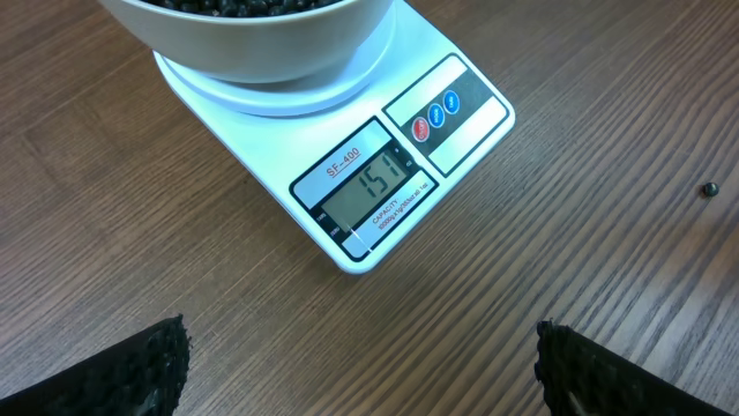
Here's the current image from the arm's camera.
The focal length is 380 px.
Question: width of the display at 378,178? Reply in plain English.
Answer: Looks like 2.0 cm.

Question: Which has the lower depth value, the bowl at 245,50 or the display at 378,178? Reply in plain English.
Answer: Going with the bowl.

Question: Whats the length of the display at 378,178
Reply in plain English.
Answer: It's 4.9 cm long.

